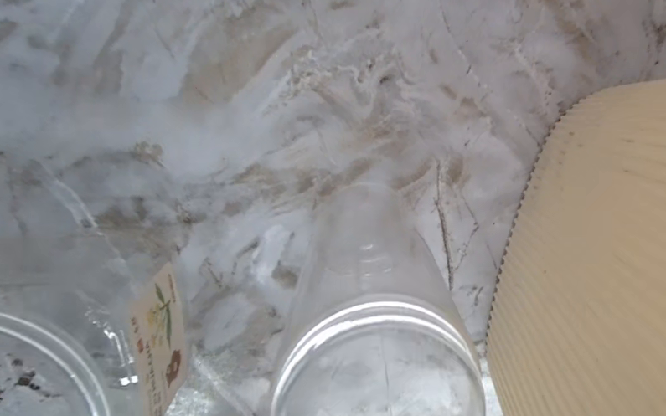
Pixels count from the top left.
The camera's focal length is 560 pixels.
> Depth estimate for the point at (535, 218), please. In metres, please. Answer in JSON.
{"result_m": 0.277}
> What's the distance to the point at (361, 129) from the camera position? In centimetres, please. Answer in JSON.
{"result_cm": 30.1}
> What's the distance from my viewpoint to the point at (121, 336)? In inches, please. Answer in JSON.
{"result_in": 9.6}
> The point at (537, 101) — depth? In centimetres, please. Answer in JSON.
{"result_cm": 29.4}
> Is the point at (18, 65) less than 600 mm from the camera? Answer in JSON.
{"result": true}
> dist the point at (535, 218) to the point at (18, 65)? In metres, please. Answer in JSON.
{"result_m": 0.247}
